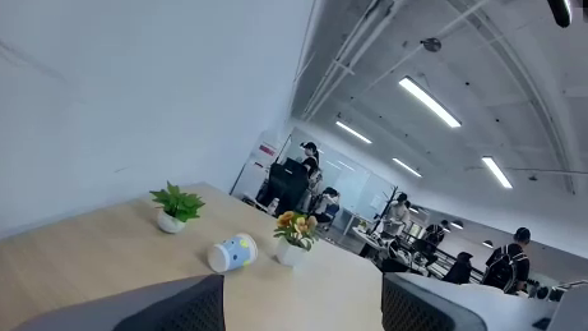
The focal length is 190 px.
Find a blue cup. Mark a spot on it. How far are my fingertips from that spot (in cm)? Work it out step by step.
Where the fingertips would meet: at (318, 268), depth ≈ 11.0 cm
Blue cup: at (232, 254), depth ≈ 34.1 cm
Ahead = object depth - fingertip depth = 34.1 - 11.0 = 23.1 cm
Right of the fingertips ≈ -14.7 cm
Down from the fingertips ≈ 9.0 cm
Distance = sqrt(ahead^2 + right^2 + down^2) = sqrt(23.1^2 + (-14.7)^2 + 9.0^2) = 28.8 cm
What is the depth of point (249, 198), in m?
2.17
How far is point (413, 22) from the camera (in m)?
2.10
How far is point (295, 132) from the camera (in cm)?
544.3
